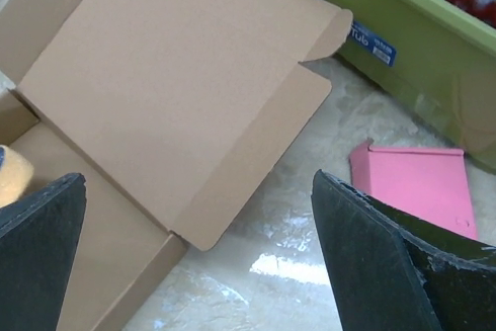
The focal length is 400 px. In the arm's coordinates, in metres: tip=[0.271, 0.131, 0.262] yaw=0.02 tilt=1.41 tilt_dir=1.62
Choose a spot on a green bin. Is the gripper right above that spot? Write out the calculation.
Green bin: pixel (447, 66)
Where the gripper would land: (256, 287)
Error right in the picture ≈ 0.162 m
Error up in the picture ≈ 0.129 m
Picture right, in the arm's axes = (cos(yaw), sin(yaw)) = (cos(0.02), sin(0.02)) = (1.000, 0.020)
Picture up, in the arm's axes = (-sin(yaw), cos(yaw)) = (-0.020, 1.000)
Move = error right × picture right + error up × picture up = 0.162 × (1.000, 0.020) + 0.129 × (-0.020, 1.000) = (0.159, 0.132) m
New position = tip + move = (0.271, 0.131) + (0.159, 0.132) = (0.430, 0.263) m
Distance to move = √(0.159² + 0.132²) = 0.207 m
Lined up (within 0.02 m)? 0.207 ≥ 0.02, so no
